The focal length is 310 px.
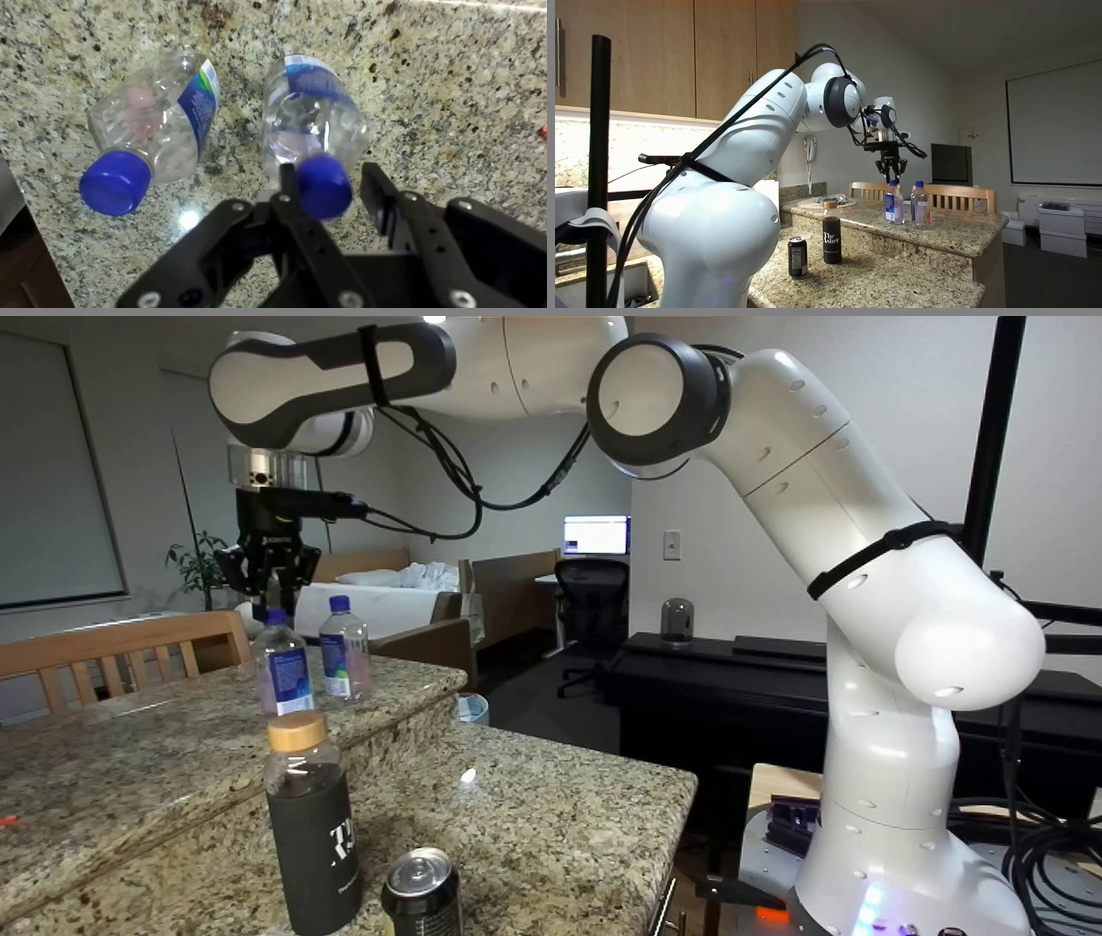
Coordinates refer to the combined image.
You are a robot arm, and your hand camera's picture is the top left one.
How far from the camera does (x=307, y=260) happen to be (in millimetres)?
84

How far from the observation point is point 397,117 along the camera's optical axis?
33.8 centimetres

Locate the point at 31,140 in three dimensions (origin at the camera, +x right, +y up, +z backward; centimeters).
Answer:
(-26.3, 1.5, -33.9)

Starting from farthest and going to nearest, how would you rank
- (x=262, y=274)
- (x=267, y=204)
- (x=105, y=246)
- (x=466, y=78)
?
(x=262, y=274) → (x=105, y=246) → (x=466, y=78) → (x=267, y=204)

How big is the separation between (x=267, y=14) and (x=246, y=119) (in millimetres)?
106

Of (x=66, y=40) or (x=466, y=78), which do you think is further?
(x=466, y=78)

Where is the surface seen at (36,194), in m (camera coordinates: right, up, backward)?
(-0.286, -0.048, -0.375)

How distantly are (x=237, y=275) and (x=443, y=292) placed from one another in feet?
0.23

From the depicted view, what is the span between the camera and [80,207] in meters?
0.39

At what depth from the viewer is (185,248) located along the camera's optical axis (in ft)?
0.31

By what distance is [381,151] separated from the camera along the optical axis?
35.9 cm

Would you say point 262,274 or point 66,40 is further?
point 262,274

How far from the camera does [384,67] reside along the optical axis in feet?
1.02

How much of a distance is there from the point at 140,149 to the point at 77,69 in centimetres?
18.9

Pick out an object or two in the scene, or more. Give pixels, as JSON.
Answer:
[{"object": "nearer-to-gripper bottle", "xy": [307, 116]}]

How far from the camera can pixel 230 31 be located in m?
0.29

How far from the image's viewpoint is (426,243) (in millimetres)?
92

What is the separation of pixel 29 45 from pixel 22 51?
0.035 feet
